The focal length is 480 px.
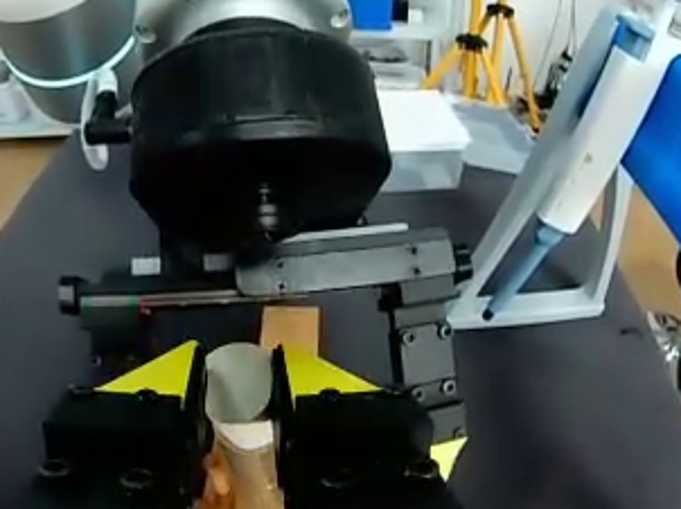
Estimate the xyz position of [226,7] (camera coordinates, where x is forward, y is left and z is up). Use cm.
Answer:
(15.0, 3.9, 8.8)

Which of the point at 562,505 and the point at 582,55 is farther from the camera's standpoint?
the point at 562,505

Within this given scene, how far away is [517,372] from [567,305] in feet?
0.272

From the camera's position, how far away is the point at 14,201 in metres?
1.631

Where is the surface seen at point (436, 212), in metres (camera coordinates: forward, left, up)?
(0.514, -0.106, 0.043)

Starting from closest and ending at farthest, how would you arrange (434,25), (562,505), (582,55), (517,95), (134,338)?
(134,338), (582,55), (562,505), (434,25), (517,95)

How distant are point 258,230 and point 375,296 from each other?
318 millimetres

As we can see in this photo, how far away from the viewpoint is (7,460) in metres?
0.274

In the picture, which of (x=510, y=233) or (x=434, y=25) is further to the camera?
(x=434, y=25)

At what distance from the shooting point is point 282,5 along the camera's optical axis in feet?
0.512

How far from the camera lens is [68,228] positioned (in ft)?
1.534

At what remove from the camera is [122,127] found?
16.8 cm

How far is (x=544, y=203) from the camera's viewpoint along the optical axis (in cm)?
24.9

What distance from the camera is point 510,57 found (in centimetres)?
221.8

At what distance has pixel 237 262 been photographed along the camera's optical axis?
0.487ft

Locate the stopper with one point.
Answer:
(240, 381)

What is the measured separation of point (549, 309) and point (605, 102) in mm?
240
